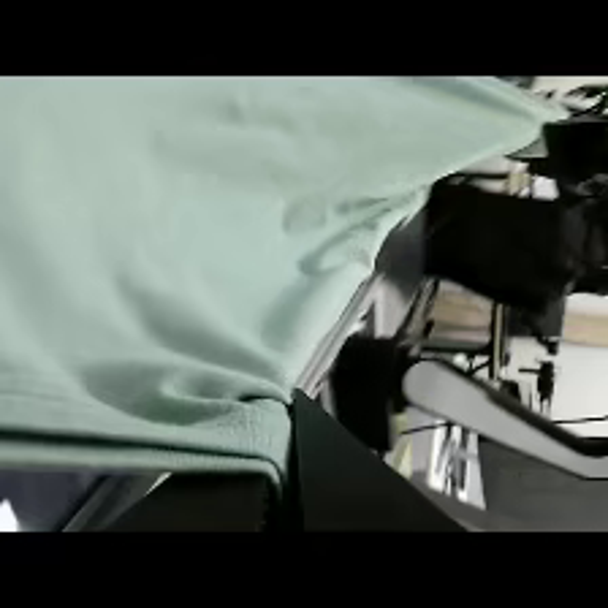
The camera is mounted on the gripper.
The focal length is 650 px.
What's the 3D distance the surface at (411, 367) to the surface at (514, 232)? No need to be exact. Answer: 139 cm
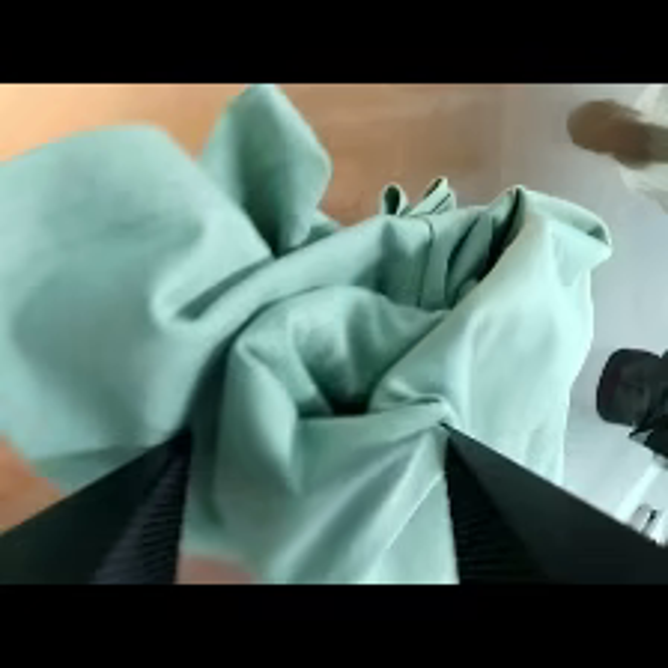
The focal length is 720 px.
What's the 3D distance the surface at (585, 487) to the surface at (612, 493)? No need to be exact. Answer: 8 cm
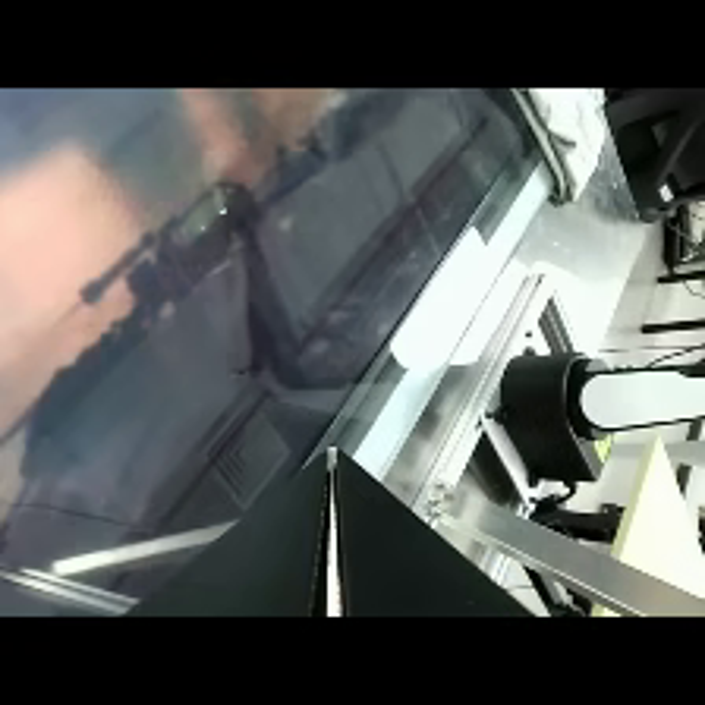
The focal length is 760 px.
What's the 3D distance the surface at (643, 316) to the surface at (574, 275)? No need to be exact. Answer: 213 cm
